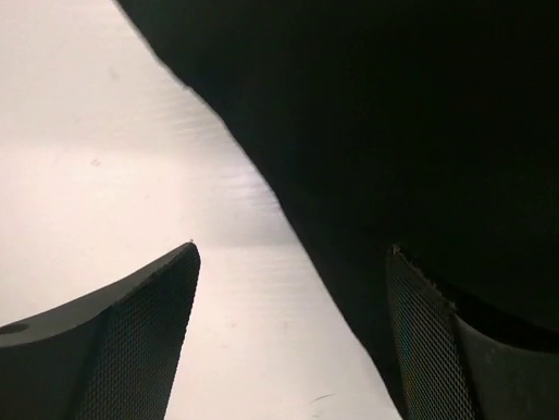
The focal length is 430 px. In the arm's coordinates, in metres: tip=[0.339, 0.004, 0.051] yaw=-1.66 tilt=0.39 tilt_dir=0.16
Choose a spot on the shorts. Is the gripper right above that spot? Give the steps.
Shorts: pixel (449, 100)
Where the gripper would land: (302, 195)
Error right in the picture ≈ 0.055 m
Error up in the picture ≈ 0.044 m
Picture right, in the arm's axes = (cos(yaw), sin(yaw)) = (cos(-1.66), sin(-1.66)) = (-0.089, -0.996)
Picture up, in the arm's axes = (-sin(yaw), cos(yaw)) = (0.996, -0.089)
Move = error right × picture right + error up × picture up = 0.055 × (-0.089, -0.996) + 0.044 × (0.996, -0.089) = (0.039, -0.059) m
Target = tip + move = (0.339, 0.004) + (0.039, -0.059) = (0.378, -0.055) m
Distance to move = √(0.039² + (-0.059)²) = 0.071 m
Lined up (within 0.02 m)? 0.071 ≥ 0.02, so no
